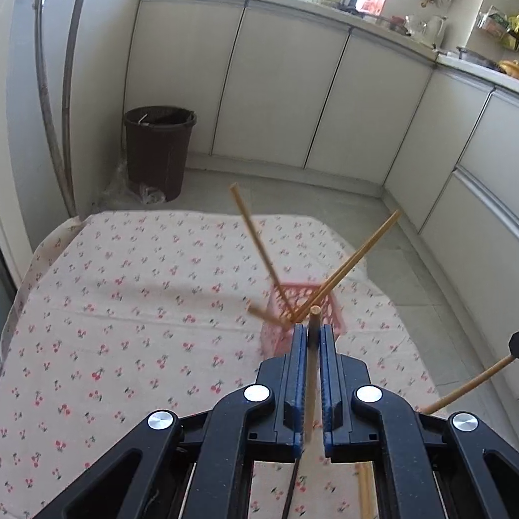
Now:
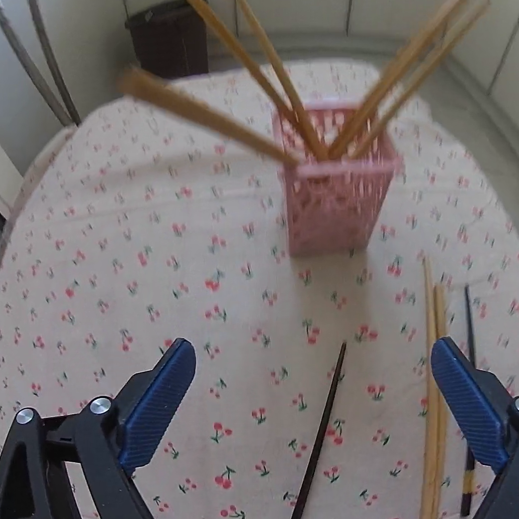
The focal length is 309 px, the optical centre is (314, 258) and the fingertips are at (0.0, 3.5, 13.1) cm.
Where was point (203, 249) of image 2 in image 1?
[207, 364]
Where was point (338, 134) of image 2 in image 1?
[307, 300]
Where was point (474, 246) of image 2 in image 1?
[389, 371]
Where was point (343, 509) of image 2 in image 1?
out of view
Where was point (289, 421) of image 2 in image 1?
[271, 476]
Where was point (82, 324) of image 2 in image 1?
[107, 403]
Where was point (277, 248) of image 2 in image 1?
[258, 369]
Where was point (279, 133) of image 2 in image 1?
[273, 303]
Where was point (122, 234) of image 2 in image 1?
[142, 340]
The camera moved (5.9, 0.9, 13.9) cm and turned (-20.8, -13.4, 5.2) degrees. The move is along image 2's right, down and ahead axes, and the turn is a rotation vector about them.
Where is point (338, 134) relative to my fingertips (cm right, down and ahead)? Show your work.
In image 1: (307, 300)
Lens distortion: too large to triangulate
Depth: about 21.8 cm
Right of the camera: about 1.8 cm
Down from the camera: about -9.3 cm
From the fingertips = (right, down, depth) - fingertips = (1.8, -9.3, 21.8) - (0.0, 3.5, 13.1) = (1.8, -12.8, 8.7) cm
Between the fingers? no
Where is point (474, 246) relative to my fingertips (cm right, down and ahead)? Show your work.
In image 1: (389, 371)
Lens distortion: too large to triangulate
Depth: about 27.6 cm
Right of the camera: about 15.8 cm
Down from the camera: about -1.2 cm
From the fingertips = (right, down, depth) - fingertips = (15.8, -1.2, 27.6) - (0.0, 3.5, 13.1) = (15.8, -4.7, 14.5) cm
Between the fingers? no
